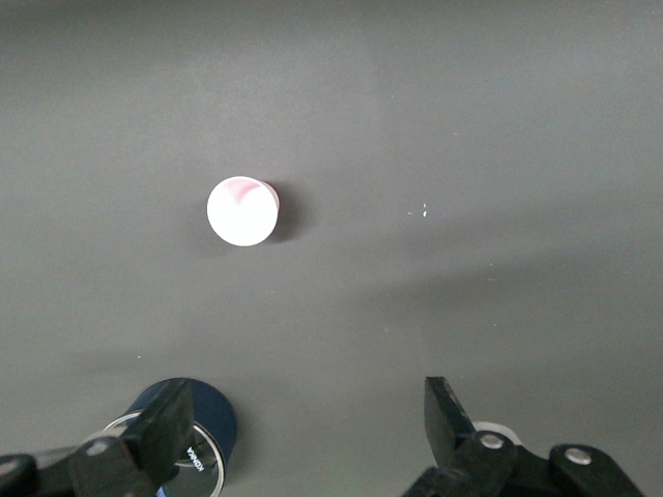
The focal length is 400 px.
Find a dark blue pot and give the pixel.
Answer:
[202,440]

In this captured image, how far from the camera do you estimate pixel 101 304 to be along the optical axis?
556 mm

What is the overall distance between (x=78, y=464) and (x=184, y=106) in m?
0.472

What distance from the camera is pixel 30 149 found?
0.509 metres

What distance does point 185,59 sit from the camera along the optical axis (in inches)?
18.86

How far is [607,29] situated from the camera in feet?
1.505

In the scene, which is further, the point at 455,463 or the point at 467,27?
the point at 467,27

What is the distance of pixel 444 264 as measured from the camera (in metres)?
0.530

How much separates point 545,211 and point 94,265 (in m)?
0.601

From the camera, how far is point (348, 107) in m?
0.487

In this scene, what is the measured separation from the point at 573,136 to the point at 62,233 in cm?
66.9

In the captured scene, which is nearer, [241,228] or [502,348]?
[241,228]

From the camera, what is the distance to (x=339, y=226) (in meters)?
0.522

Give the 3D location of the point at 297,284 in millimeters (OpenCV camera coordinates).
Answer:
(-50, 42, 542)

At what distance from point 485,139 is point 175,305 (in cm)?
46.2

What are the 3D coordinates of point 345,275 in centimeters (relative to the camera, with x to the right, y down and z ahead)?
(1.4, 3.1, 53.8)

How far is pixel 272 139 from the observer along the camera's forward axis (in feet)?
1.635

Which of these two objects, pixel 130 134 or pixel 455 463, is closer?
pixel 455 463
